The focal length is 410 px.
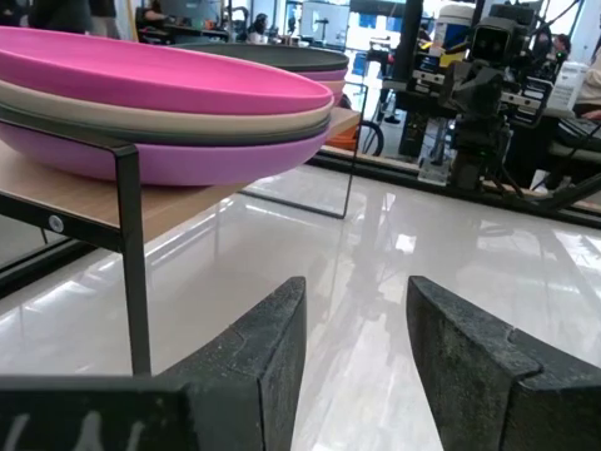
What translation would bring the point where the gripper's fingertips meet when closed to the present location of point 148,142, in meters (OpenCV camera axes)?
(-0.079, -0.055, 0.065)

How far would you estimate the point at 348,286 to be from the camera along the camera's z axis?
1.411 ft

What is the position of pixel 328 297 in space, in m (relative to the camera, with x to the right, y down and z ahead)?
(0.029, 0.073, 0.409)

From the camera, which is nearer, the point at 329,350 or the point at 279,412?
the point at 279,412

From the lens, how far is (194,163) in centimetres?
18.3

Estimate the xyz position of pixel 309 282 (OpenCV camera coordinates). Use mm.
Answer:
(10, 60, 427)

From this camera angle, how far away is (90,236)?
17.2cm

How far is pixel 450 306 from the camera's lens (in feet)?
0.27

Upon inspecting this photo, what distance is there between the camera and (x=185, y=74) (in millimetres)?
317

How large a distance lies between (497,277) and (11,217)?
1.541ft

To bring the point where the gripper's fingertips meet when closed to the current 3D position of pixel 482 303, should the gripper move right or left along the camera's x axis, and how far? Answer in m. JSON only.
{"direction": "right", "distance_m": 0.178}

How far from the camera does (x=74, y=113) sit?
166mm

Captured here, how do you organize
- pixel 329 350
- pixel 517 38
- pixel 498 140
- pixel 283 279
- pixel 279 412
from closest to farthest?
pixel 279 412 < pixel 329 350 < pixel 283 279 < pixel 517 38 < pixel 498 140

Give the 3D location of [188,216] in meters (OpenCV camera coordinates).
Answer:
(-0.055, -0.005, 0.201)

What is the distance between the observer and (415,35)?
1.05 metres

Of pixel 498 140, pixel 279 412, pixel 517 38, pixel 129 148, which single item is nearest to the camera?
pixel 279 412

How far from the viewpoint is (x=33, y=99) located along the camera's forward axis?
16.7cm

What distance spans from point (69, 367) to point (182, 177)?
21.3 centimetres

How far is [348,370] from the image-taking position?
0.34 metres

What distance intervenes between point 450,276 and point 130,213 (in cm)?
39.1

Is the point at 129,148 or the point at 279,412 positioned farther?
the point at 129,148

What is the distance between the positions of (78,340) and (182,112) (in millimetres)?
247

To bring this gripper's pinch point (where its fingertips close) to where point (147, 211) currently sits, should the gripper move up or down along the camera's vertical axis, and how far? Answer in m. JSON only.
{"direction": "up", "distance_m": 0.026}

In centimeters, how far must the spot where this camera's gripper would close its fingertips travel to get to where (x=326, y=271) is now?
34.4

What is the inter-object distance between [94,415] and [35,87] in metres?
0.17

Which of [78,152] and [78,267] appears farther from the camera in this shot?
[78,267]
